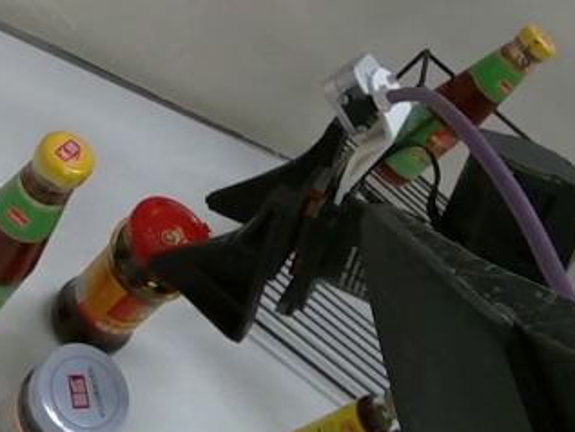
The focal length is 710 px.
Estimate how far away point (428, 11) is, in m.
0.766
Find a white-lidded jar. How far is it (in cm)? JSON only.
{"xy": [71, 403], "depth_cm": 40.7}
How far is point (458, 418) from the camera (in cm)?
10.0
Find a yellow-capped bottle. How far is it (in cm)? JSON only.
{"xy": [22, 213], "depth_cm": 41.0}
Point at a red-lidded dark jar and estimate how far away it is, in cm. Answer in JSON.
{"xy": [104, 304], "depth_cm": 49.8}
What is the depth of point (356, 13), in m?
0.763
